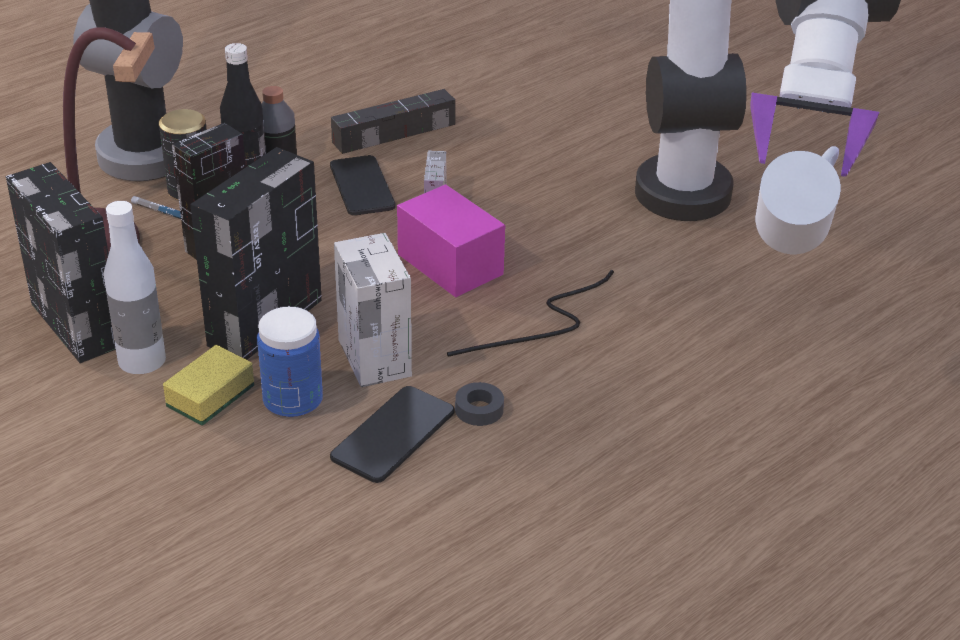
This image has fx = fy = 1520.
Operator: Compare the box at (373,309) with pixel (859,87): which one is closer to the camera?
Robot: The box at (373,309)
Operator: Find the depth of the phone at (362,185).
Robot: 2.25m
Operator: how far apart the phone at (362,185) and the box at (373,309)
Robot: 0.46m
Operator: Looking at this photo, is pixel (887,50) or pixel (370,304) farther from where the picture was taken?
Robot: Pixel (887,50)
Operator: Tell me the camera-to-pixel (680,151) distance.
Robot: 2.17m
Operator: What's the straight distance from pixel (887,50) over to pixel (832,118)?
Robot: 0.28m
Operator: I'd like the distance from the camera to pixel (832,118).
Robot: 2.45m
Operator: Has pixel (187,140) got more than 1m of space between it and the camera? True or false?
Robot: True
